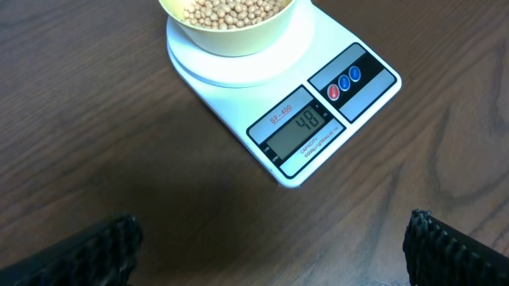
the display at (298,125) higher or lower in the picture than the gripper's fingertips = higher
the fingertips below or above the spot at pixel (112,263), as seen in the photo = above
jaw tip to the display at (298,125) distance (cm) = 14.6
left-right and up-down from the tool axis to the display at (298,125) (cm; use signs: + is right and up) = 2.0, -2.5
